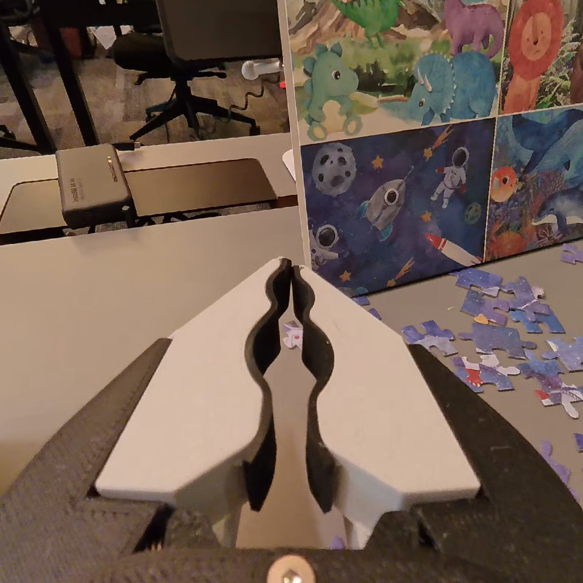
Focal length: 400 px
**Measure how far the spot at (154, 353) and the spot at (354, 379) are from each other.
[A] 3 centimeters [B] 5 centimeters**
B

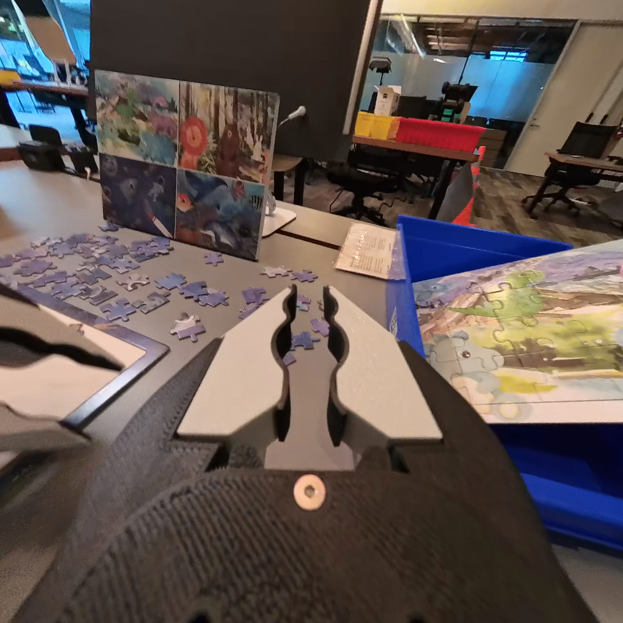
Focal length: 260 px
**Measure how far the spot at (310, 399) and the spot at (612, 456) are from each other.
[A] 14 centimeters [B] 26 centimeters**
B

